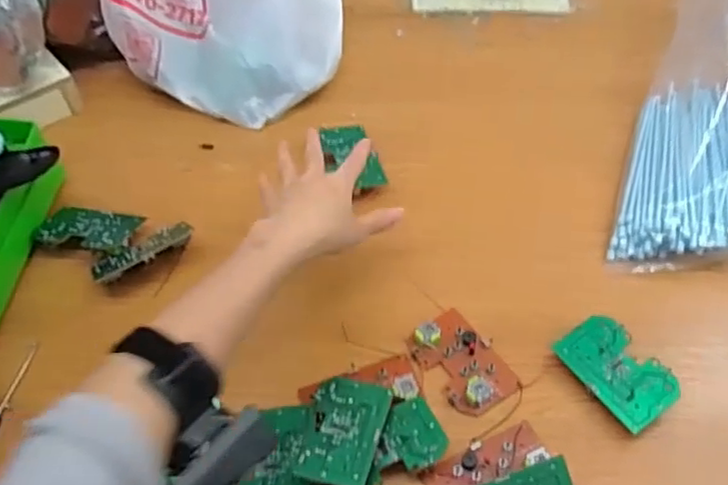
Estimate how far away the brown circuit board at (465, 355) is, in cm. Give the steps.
Endpoints: (424, 322), (494, 406)
Real size ~ 8.8 cm
Apparent size = sqrt((494 - 424)**2 + (406 - 322)**2) = 109 px
Focal length ~ 620 px
Depth = focal length * real size / apparent size = 620 * 8.8 / 109 = 50.1 cm
